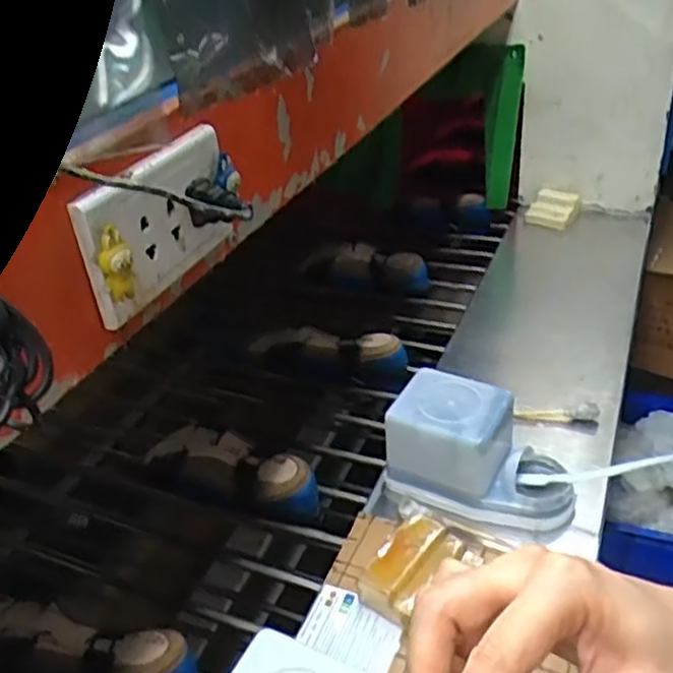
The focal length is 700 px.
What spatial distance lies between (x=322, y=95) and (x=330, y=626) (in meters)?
0.457

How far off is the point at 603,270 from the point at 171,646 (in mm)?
907

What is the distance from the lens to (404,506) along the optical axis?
745 millimetres

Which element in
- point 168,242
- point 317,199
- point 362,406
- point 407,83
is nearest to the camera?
point 168,242

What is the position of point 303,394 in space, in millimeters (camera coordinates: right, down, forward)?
(-49, 87, 1038)

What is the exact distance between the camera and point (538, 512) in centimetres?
69.3

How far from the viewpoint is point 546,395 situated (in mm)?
923

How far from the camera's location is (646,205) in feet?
4.323

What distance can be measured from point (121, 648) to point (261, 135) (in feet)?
1.506

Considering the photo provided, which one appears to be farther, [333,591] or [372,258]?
[372,258]

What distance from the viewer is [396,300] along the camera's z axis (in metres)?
1.180

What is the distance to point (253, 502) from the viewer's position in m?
0.800

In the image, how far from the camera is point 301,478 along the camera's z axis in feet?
2.583

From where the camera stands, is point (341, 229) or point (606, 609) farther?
point (341, 229)

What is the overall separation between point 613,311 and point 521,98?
0.481 m

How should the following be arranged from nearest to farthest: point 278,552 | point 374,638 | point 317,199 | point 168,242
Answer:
1. point 168,242
2. point 374,638
3. point 278,552
4. point 317,199

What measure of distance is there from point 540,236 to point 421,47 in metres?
0.668

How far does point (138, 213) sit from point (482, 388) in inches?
18.87

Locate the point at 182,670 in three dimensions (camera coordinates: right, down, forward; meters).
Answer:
(-0.136, 0.296, 0.619)

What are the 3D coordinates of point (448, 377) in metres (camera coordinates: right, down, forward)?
(0.123, 0.045, 0.766)

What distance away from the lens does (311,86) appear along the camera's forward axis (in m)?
0.530

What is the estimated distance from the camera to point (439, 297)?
120.6 centimetres

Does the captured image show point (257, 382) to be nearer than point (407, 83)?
No
